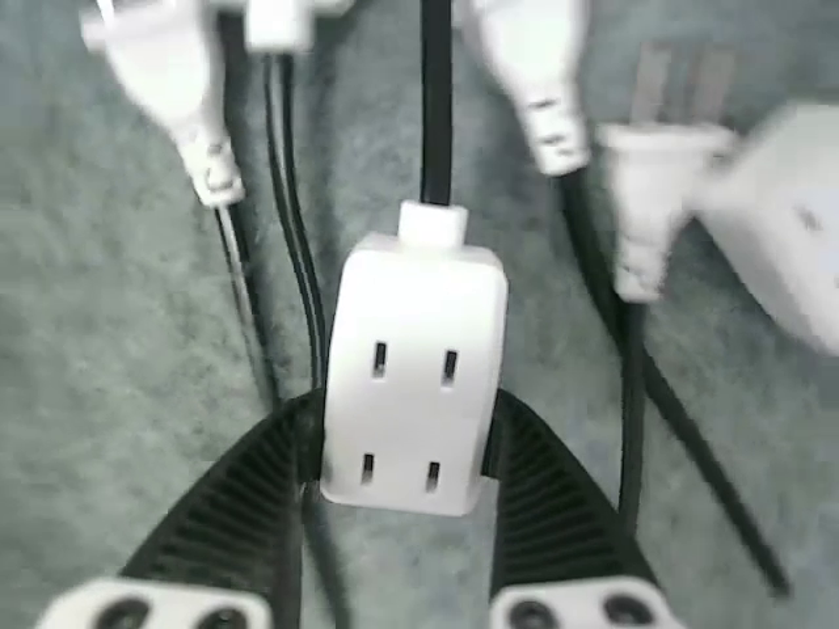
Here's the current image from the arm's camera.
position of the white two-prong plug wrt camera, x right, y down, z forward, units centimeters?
5.3, -3.0, 13.0
